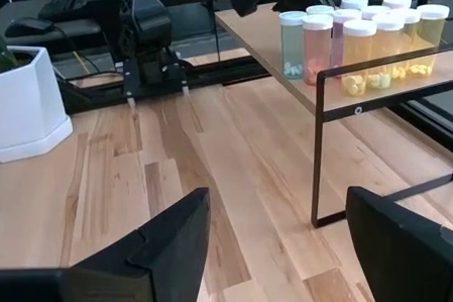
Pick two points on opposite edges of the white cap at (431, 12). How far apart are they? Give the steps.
True size ≈ 2.4 cm
Endpoints: (421, 12), (448, 12)
Apparent size = 448 − 421 = 27 px
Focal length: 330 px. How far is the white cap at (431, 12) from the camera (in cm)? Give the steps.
Depth = focal length × true size / apparent size = 330 × 2.4 / 27 = 29.3 cm
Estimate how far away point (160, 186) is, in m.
0.43
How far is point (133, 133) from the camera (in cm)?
54.5
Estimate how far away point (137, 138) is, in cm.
53.0
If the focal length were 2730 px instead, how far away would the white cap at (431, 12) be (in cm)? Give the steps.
Depth = focal length × true size / apparent size = 2730 × 2.4 / 27 = 242.7 cm
